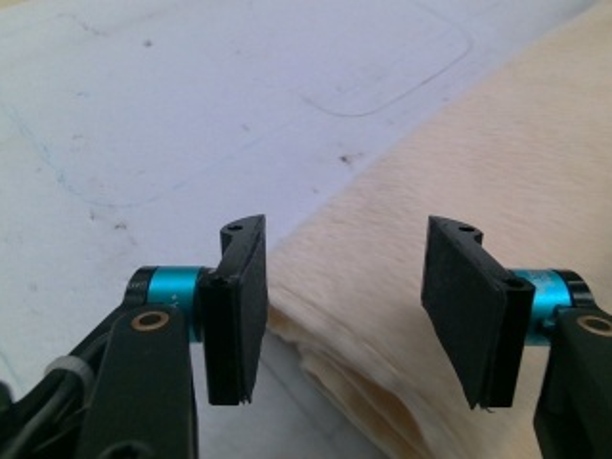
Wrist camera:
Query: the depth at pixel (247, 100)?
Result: 24.0 centimetres.
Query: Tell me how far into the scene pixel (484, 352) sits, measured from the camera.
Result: 7.6 centimetres.
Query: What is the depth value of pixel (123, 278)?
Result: 17.1 centimetres.
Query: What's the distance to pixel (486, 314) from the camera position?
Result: 7.6 centimetres.
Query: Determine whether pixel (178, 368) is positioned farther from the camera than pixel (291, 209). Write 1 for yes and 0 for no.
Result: 0
